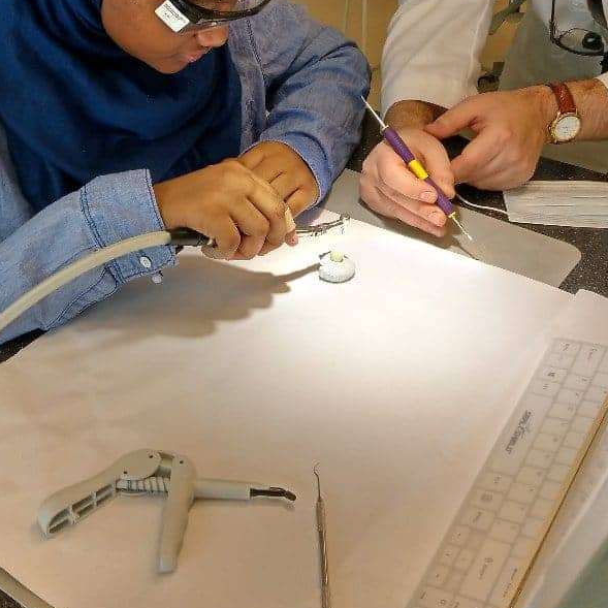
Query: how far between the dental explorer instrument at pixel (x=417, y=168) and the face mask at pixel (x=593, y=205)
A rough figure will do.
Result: It comes to 6 inches.
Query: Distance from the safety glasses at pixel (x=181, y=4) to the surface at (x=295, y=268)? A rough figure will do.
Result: It's about 9 inches.
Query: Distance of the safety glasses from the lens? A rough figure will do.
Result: Approximately 40 inches.
